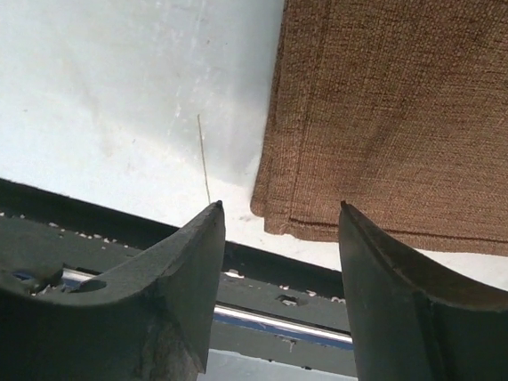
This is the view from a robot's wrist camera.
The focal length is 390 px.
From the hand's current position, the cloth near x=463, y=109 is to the right.
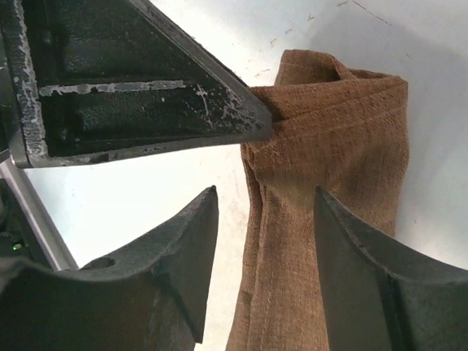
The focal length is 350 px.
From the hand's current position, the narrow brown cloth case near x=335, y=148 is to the right.
